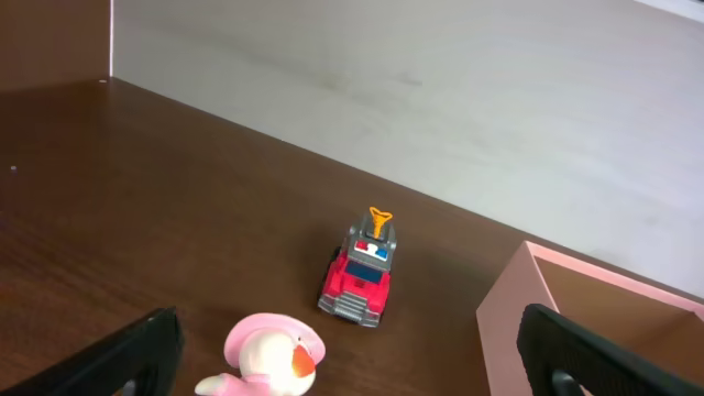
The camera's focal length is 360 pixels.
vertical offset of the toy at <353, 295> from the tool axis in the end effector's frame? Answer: 13.8 centimetres down
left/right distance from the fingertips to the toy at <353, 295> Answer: 0.1 centimetres right
